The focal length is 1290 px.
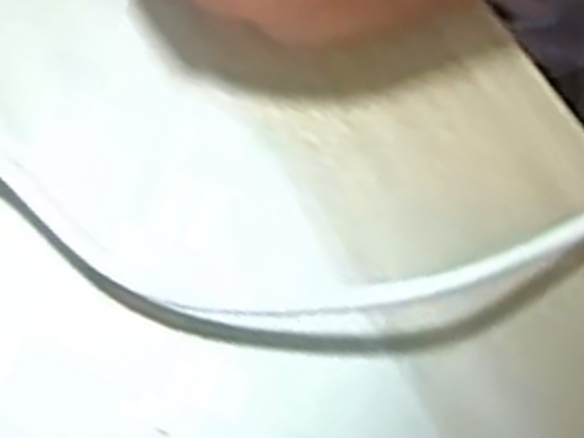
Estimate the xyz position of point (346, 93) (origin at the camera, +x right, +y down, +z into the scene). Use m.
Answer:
(0.011, -0.024, 0.249)

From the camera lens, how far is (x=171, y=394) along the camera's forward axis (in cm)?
22.9

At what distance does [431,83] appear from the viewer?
0.820ft

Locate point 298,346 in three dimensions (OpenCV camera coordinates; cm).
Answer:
(0.1, 2.3, 23.1)

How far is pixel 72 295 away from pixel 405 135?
70mm

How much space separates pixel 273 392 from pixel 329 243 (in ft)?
0.096

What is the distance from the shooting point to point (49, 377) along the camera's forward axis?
23.2cm

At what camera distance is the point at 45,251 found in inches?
9.48

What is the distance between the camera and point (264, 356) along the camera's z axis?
0.231m

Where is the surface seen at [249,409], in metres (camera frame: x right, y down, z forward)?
(-0.007, 0.033, 0.227)

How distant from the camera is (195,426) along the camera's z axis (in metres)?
0.226

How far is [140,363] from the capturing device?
0.762ft

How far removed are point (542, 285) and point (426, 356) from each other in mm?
25

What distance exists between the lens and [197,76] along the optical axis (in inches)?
9.88

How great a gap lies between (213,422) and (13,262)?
49 millimetres

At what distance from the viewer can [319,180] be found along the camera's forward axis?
0.243 meters

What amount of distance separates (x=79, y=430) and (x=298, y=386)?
0.039 m

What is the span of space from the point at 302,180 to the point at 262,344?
0.033m
